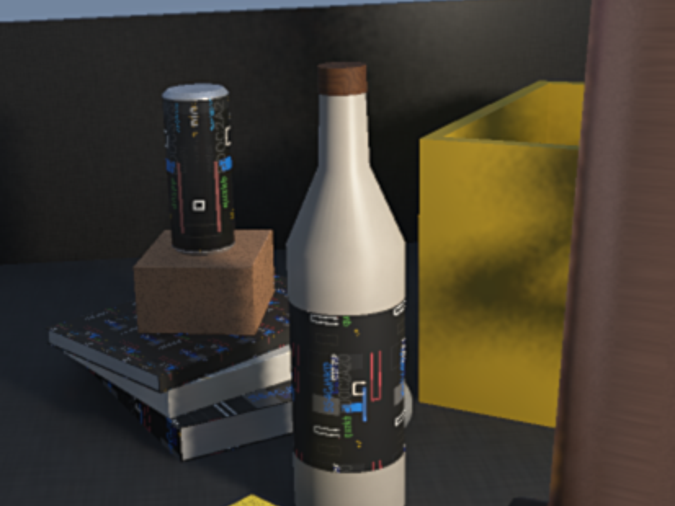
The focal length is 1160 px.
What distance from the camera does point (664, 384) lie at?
12.31 inches

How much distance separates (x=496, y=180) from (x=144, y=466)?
339 millimetres

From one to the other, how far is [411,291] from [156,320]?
1.235 ft

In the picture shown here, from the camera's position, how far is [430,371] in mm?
952

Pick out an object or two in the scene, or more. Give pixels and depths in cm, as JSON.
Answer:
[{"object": "can", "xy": [198, 168], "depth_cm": 91.8}, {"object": "bottle", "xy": [347, 324], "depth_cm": 73.1}, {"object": "box", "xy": [205, 288], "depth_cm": 92.0}]

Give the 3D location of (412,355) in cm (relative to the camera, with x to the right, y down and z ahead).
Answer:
(6.8, 9.3, 106.3)

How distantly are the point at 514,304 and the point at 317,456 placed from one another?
0.735ft

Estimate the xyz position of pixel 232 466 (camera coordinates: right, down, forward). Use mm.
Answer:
(-78, 158, 858)

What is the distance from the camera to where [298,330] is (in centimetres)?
74.9

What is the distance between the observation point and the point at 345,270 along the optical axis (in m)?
0.72

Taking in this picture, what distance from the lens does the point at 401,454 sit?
2.567 ft

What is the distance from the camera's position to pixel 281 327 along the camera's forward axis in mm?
946

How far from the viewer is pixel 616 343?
318mm

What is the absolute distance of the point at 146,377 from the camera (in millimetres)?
867
